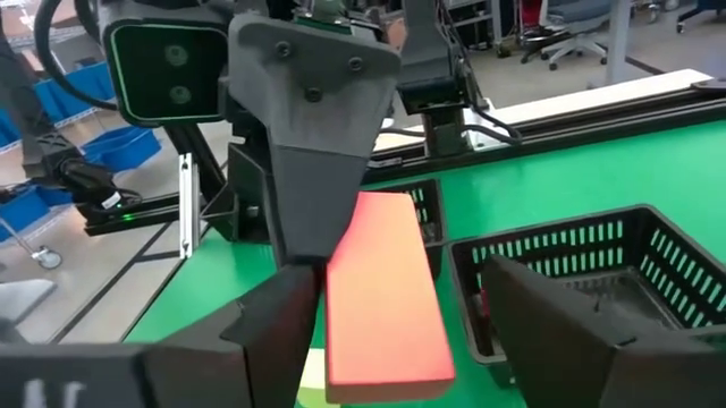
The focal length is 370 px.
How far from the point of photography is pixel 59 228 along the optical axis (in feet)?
9.702

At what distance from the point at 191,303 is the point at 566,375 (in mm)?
399

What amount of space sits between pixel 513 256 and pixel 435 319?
22.0cm

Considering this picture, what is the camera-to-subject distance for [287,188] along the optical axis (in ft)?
0.322

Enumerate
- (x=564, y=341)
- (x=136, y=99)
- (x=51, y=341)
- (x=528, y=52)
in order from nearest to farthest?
(x=564, y=341), (x=136, y=99), (x=51, y=341), (x=528, y=52)

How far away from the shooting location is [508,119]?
0.537 meters

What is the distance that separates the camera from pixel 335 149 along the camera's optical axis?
104 millimetres

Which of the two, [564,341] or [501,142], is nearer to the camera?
[564,341]

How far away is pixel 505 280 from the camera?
3.57 inches

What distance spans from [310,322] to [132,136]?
3.570m

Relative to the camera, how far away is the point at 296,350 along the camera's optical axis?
0.083 m

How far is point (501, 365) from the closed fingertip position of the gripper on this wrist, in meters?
0.136

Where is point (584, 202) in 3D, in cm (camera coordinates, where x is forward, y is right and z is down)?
(35.8, 21.6, -0.4)

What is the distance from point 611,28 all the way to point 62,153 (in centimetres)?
253.9

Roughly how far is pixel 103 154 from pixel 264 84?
3.412 meters

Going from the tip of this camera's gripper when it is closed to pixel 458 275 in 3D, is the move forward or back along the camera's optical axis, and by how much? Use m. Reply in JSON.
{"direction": "forward", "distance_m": 0.155}

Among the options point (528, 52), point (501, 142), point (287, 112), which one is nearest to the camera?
point (287, 112)

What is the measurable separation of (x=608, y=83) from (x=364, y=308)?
9.099 feet

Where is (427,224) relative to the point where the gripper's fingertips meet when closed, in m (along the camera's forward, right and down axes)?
(0.277, 0.055, 0.001)

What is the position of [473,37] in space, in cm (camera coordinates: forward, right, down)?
(368.2, 110.1, -169.6)

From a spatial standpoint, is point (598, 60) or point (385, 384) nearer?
point (385, 384)

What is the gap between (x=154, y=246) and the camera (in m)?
2.295

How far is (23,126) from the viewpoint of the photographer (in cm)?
53.7

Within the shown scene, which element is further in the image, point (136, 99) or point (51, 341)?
point (51, 341)

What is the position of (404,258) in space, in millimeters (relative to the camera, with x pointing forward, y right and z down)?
(102, 11, 15)

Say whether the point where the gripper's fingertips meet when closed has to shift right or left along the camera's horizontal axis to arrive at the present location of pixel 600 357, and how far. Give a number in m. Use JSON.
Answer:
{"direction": "right", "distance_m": 0.028}

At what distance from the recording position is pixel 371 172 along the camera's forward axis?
49.5 cm
